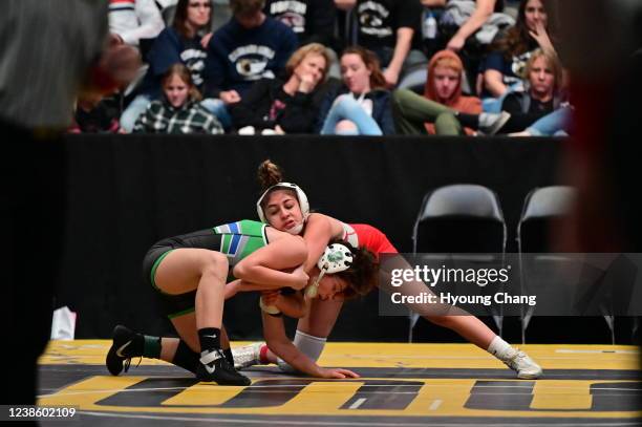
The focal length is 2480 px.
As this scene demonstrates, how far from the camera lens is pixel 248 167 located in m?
16.3

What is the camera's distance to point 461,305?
15875 millimetres

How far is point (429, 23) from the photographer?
19.4 metres

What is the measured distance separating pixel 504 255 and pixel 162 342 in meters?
4.00

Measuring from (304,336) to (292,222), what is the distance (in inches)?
25.8

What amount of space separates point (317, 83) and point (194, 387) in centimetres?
638

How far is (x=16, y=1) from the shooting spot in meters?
5.45

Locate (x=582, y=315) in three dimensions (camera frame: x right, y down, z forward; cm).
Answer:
(167, 65, 1583)

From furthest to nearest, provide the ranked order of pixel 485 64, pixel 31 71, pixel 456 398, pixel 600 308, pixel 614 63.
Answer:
pixel 485 64 > pixel 600 308 > pixel 456 398 > pixel 31 71 > pixel 614 63

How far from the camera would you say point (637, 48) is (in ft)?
11.8

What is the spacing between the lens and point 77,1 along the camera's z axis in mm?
5602

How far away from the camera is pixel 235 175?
16391mm

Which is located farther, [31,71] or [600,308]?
[600,308]

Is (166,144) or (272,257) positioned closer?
(272,257)

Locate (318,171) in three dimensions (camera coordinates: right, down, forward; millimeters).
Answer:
(-17, -275, 16266)

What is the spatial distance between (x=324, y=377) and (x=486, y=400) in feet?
5.70

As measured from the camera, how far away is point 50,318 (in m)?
5.67

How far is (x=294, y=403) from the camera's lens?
1050cm

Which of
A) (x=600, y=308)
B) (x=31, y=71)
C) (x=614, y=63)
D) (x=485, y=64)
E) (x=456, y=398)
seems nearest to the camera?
(x=614, y=63)

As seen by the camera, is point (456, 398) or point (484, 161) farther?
point (484, 161)

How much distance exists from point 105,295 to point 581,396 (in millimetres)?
5966

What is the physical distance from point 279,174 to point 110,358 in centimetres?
147

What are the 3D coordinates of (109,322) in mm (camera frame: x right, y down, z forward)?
(-1394, 719, 16359)
